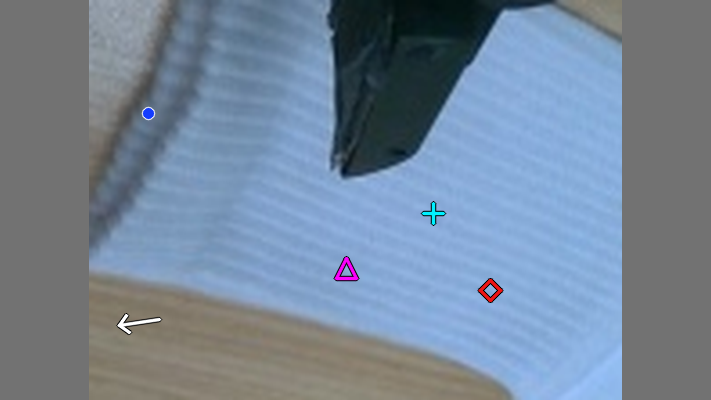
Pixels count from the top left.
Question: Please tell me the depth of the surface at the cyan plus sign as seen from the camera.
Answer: Looks like 15.5 cm.

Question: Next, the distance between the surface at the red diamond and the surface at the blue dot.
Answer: It's about 8.1 cm.

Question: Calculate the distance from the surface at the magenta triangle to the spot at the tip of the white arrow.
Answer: Around 4.5 cm.

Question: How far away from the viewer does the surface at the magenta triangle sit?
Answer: About 15.4 cm from the camera.

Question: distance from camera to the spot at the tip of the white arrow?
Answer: The spot at the tip of the white arrow sits about 14.7 cm away.

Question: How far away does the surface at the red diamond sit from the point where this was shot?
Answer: That's 16.8 cm.

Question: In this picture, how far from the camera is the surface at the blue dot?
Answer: That's 12.4 cm.

